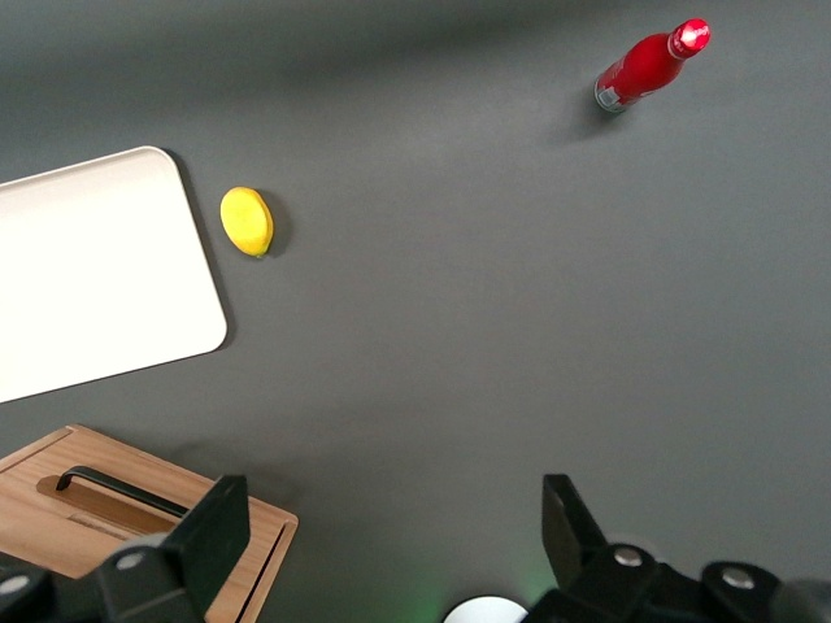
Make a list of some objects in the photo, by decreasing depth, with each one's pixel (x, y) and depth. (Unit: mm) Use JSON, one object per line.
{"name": "white tray", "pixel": [104, 270], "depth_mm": 640}
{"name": "yellow lemon", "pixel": [247, 221], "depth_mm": 593}
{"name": "wooden box", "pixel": [69, 531], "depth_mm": 527}
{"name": "red bottle", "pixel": [653, 62], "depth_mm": 469}

